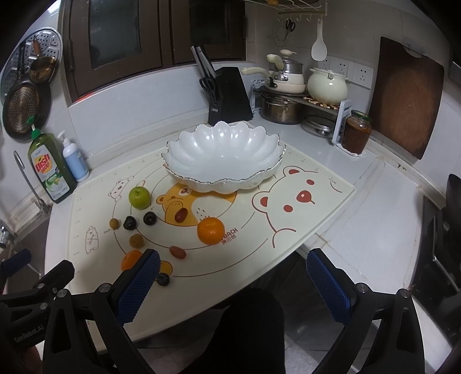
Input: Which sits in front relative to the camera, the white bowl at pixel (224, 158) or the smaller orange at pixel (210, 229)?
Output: The smaller orange
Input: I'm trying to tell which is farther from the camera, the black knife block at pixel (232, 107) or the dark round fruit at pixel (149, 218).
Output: The black knife block
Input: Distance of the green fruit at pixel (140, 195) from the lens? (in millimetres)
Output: 327 millimetres
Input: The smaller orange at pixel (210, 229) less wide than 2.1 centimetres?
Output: No
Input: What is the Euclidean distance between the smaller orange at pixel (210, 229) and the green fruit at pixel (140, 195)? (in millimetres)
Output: 170 millimetres
